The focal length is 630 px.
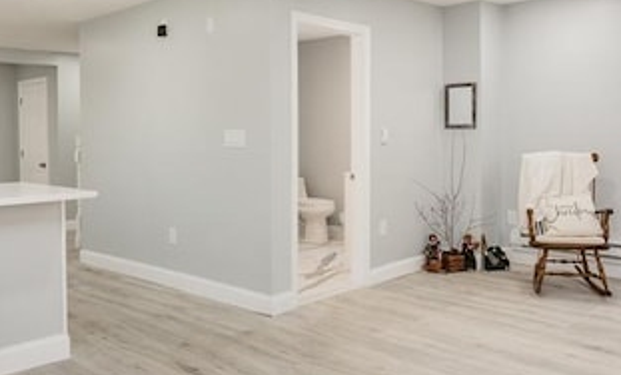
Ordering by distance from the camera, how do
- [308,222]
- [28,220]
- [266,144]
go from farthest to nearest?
[308,222], [266,144], [28,220]

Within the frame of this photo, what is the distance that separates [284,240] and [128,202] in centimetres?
179

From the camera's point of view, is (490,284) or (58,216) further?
(490,284)

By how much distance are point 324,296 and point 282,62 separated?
1.78 m

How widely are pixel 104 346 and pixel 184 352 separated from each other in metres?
0.50

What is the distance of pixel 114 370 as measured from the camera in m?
3.32

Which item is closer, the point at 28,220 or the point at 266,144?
the point at 28,220

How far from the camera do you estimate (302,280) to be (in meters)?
5.19

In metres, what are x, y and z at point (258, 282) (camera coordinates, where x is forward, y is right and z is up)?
(4.41, -0.37, -0.66)

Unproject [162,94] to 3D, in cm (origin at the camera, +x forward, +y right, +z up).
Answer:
(505, -122, 76)

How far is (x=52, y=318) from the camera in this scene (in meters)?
3.45

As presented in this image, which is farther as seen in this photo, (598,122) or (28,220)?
(598,122)

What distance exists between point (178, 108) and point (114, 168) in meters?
1.11

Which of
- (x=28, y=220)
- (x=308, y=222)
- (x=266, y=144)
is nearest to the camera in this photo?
(x=28, y=220)

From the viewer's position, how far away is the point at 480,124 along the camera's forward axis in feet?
18.7

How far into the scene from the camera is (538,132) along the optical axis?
5791 millimetres

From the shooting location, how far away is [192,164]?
4825 millimetres

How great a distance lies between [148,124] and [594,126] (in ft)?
12.4

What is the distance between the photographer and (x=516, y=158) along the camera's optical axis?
234 inches

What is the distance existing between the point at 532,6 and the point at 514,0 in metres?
0.18

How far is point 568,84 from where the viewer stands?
5.59 metres

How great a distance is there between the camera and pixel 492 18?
5.77 meters

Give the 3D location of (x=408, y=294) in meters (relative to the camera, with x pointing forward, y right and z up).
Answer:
(4.93, 0.74, -0.82)
